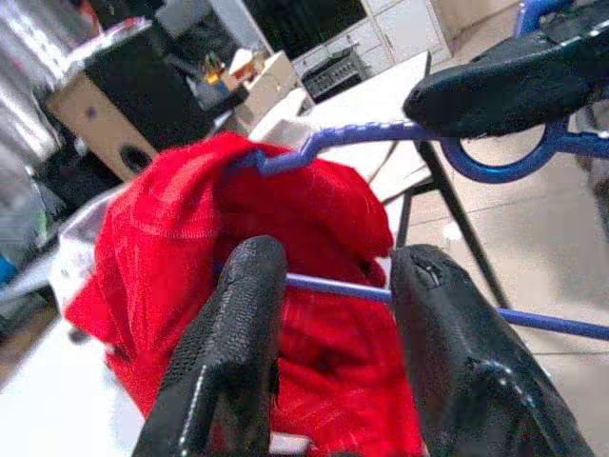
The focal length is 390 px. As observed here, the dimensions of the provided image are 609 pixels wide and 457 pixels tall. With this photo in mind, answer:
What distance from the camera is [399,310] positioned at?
0.288ft

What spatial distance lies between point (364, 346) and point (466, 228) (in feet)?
1.938

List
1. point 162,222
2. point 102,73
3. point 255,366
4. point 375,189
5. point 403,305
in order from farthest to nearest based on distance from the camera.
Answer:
point 102,73 → point 375,189 → point 162,222 → point 403,305 → point 255,366

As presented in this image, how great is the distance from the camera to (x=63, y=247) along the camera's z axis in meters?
0.419

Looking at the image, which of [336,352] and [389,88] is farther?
[389,88]

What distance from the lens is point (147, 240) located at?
0.182m

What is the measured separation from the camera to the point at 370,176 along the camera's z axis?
43.3 centimetres

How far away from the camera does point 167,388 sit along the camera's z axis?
0.059 metres

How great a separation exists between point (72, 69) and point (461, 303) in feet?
3.770

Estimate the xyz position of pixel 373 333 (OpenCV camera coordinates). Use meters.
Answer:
(0.047, 0.075, 0.281)

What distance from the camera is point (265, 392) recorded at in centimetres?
6.4

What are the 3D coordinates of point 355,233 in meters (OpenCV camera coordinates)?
(0.030, 0.002, 0.254)

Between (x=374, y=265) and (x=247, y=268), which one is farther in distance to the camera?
(x=374, y=265)

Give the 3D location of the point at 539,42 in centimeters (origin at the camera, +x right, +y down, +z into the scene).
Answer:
(6.3, -5.1, 10.5)

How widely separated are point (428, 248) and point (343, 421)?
208 mm

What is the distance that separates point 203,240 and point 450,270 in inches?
5.30

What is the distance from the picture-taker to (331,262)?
0.265 meters

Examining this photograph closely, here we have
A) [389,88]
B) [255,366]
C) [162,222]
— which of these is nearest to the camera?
[255,366]

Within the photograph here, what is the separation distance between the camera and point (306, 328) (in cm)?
27.3

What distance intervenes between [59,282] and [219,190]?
310mm

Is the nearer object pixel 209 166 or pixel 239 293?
pixel 239 293

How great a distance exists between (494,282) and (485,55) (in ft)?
2.782

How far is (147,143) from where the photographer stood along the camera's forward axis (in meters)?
1.030
